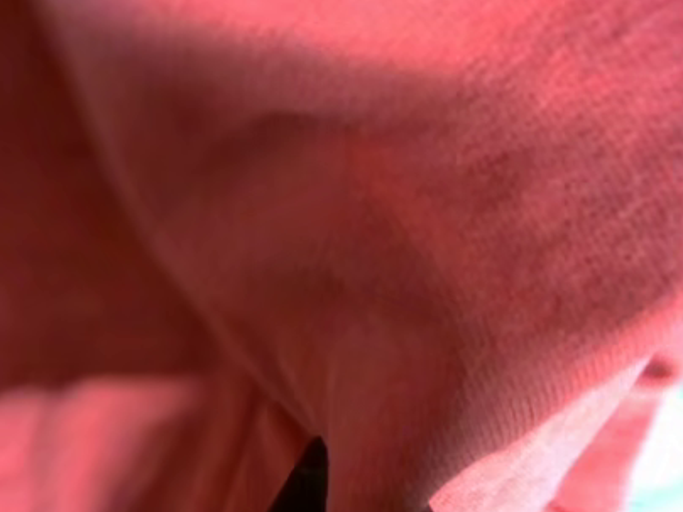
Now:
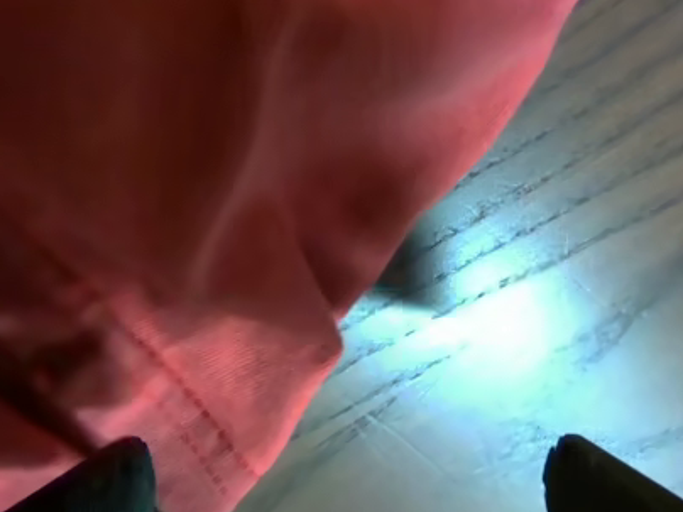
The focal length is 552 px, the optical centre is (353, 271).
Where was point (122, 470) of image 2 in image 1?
on the gripper
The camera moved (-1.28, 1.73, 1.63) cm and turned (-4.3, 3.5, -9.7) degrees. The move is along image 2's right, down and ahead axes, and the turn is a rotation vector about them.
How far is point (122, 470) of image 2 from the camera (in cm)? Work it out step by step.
In image 1: it moves with the camera, so can't triangulate
Depth ≈ 8.7 cm
